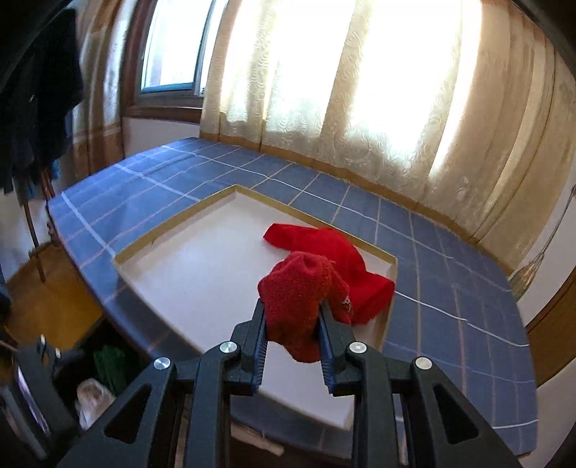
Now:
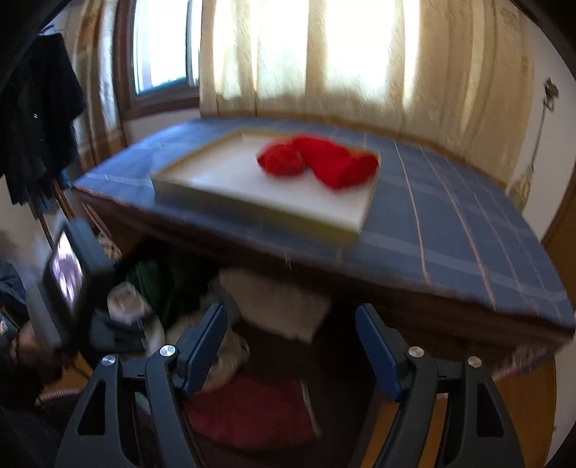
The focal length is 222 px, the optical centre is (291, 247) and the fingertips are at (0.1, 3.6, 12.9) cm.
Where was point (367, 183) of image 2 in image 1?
[382, 311]
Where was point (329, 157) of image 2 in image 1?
[346, 269]
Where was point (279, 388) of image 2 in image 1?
out of view
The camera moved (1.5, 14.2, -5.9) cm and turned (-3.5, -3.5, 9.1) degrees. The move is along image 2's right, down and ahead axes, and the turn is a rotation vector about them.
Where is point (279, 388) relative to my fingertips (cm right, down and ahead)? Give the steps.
In image 1: out of view, so can't triangulate
Depth ≈ 22.9 cm
Right of the camera ≈ -1.4 cm
Down from the camera ≈ 17.1 cm
Offset = (right, down, depth) - fingertips = (-1.4, 17.1, 22.9) - (0.1, 3.6, 12.9) = (-1.5, 13.5, 10.0) cm
Between the fingers? no
